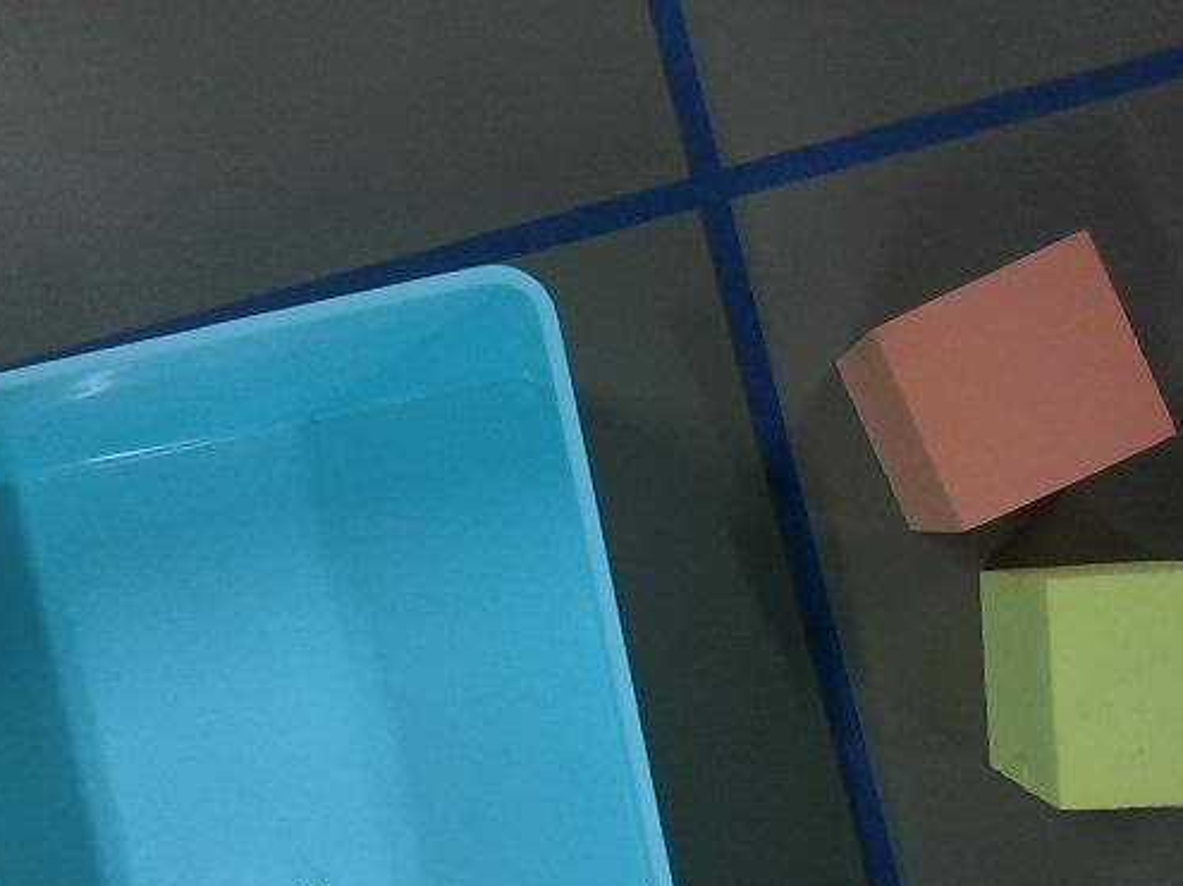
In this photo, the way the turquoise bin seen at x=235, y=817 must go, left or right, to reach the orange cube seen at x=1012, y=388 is right.
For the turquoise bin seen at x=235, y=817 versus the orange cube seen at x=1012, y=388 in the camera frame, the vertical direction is down.
